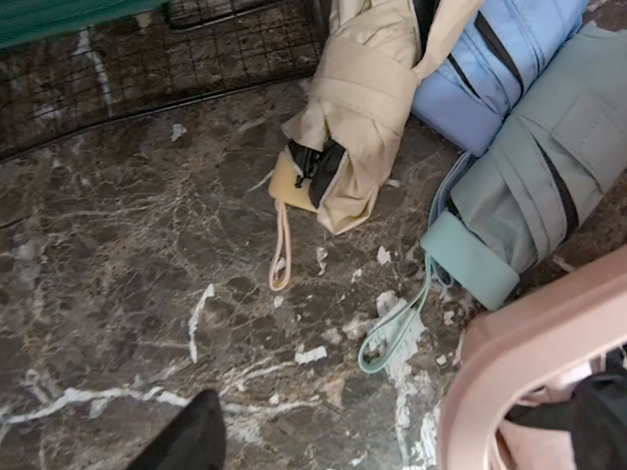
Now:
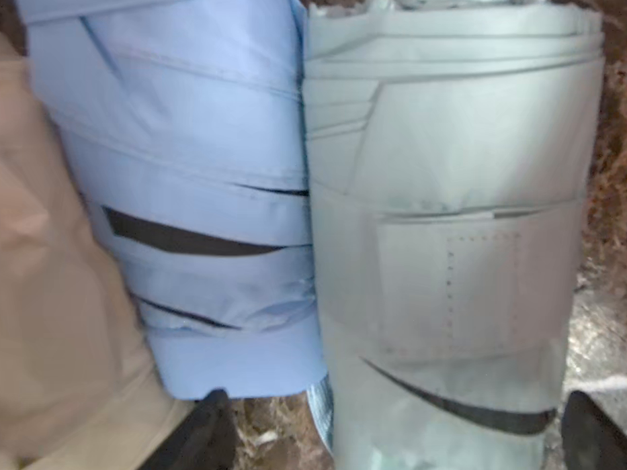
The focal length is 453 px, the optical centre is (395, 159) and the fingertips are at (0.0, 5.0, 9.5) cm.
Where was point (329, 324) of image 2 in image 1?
[516, 121]
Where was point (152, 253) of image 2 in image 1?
[479, 42]
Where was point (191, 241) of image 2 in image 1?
[499, 50]
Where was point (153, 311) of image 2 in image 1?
[449, 65]
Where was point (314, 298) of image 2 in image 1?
[510, 112]
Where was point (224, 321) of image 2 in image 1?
[476, 90]
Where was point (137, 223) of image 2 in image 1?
[486, 27]
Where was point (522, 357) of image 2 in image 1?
[593, 179]
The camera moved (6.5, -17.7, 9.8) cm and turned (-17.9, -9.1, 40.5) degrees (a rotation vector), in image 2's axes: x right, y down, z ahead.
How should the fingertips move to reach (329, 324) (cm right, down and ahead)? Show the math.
Same point in image 1: (516, 121)
Lens distortion: small
Without the rotation = (516, 121) rotated by (17.9, 9.1, -40.5) degrees = (492, -136)
Disparity in y = -136 - 324 = -460 px
Pixels from centre = -136 - 159 = -295 px
Depth = (focal length × move down - pixels from centre × move ahead) / disparity = (453 × (-17.7) - (-295) × 9.8) / (-460) = (-8018.1 - (-2891)) / (-460) = -5127.1 / (-460) = 11.1 cm
Right of the camera ≈ -1.6 cm
Down from the camera ≈ 3.8 cm
Offset = (right, down, depth) - fingertips = (-1.6, 3.8, 11.1) - (0.0, 5.0, 9.5) = (-1.6, -1.2, 1.6) cm
Between the fingers? no
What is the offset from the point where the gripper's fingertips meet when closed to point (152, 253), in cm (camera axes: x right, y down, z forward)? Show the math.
Same point in image 1: (479, 42)
Lens distortion: small
Without the rotation = (479, 42) rotated by (17.9, 9.1, -40.5) degrees = (399, -184)
Disparity in y = -184 - 253 = -437 px
Pixels from centre = -184 - 159 = -343 px
Depth = (focal length × move down - pixels from centre × move ahead) / disparity = (453 × (-17.7) - (-343) × 9.8) / (-437) = (-8018.1 - (-3361.4)) / (-437) = -4656.7 / (-437) = 10.7 cm
Right of the camera = (x - centre x) × depth / focal length = (152 - 395) × 10.7 / 453 = -5.7 cm
Down from the camera = (y - centre y) × depth / focal length = (253 - 159) × 10.7 / 453 = 2.2 cm
Offset = (right, down, depth) - fingertips = (-5.7, 2.2, 10.7) - (0.0, 5.0, 9.5) = (-5.7, -2.8, 1.2) cm
Between the fingers? no
